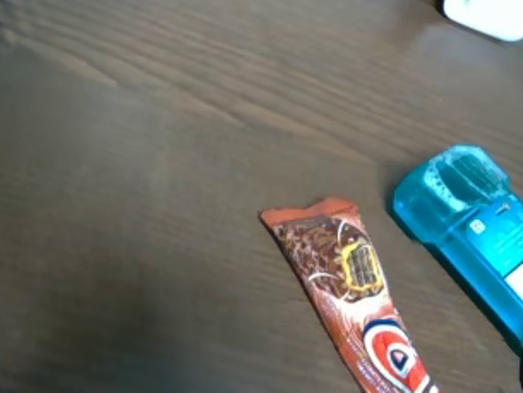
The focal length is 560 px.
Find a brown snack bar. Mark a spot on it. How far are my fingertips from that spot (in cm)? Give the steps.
Where the fingertips would meet: pixel (248, 342), depth ≈ 9.5 cm
Brown snack bar: pixel (321, 235), depth ≈ 26.7 cm
Forward = object depth - fingertip depth = 26.7 - 9.5 = 17.2 cm
Right of the fingertips ≈ 3.3 cm
Down from the fingertips ≈ 0.9 cm
Distance = √(forward² + right² + down²) = √(17.2² + 3.3² + 0.9²) = 17.5 cm
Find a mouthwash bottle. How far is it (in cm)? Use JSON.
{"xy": [462, 211], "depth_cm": 29.1}
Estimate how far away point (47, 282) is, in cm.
22.7
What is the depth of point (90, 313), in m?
0.225
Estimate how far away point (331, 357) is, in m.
0.249
